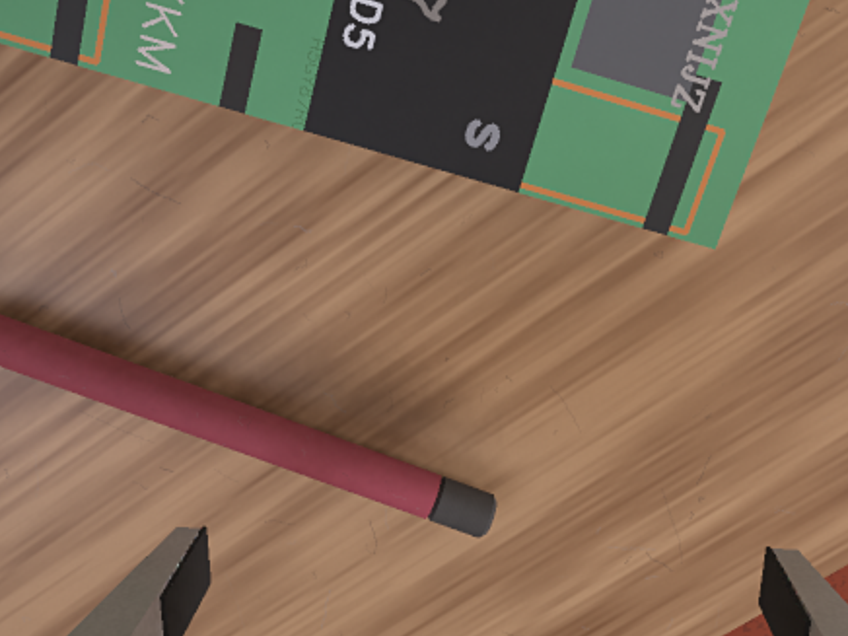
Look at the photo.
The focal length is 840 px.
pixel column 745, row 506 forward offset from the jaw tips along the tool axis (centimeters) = 3
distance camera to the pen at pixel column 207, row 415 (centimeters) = 17
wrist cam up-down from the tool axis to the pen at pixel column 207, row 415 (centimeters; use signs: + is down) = -2
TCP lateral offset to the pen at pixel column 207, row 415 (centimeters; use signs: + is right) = -6
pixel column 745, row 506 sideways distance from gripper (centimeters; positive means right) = +6
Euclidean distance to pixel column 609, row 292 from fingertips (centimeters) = 6
